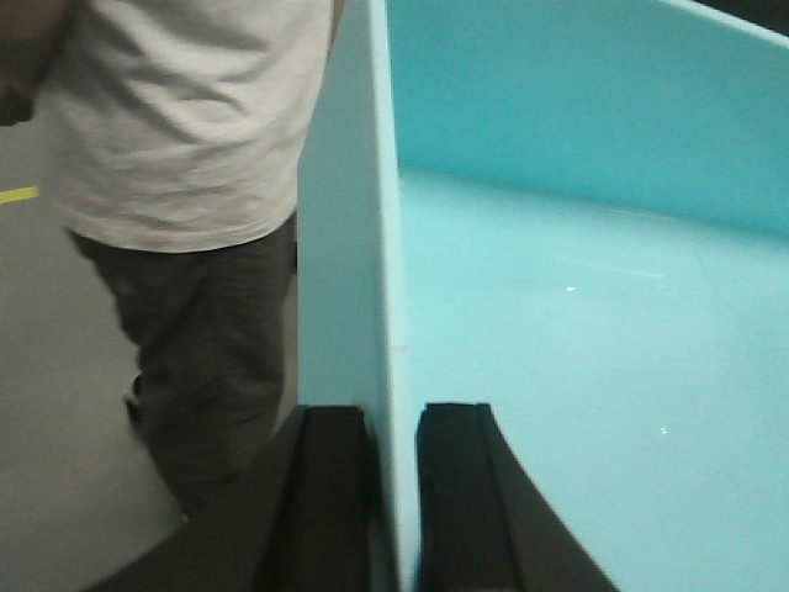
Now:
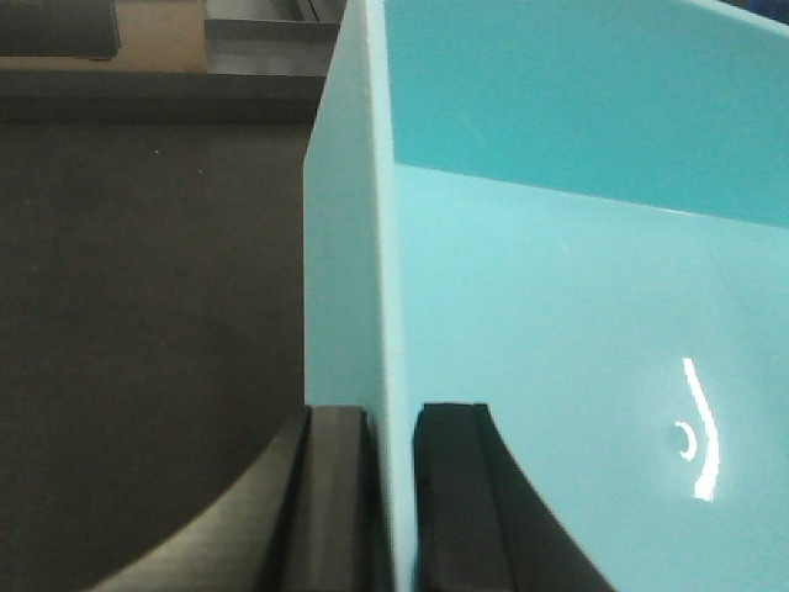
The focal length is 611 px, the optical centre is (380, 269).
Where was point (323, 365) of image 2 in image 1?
[326, 370]
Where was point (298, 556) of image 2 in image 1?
on the gripper
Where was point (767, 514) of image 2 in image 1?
out of view
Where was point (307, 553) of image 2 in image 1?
on the gripper
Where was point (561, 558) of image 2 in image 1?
on the gripper
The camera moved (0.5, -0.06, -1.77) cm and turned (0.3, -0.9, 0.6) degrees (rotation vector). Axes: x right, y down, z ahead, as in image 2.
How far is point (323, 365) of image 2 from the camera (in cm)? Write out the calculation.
Same point in image 1: (326, 370)
Lens distortion: small
With the camera's turn undone = (326, 370) rotated by (-0.3, 0.9, -0.6) degrees = (337, 374)
Parallax in x = 337 - 323 = 14 px
Pixels from centre = 337 - 380 = -43 px
Depth = (focal length · move right - pixels from centre · move ahead) / parallax = (611 · 0.5 - (-43) · (-1.77)) / 14 = (305.5 - 76.11) / 14 = 229.39 / 14 = 16.4 cm
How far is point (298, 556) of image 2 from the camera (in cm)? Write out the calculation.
Same point in image 1: it moves with the camera, so can't triangulate
Depth by eye ≈ 7.8 cm
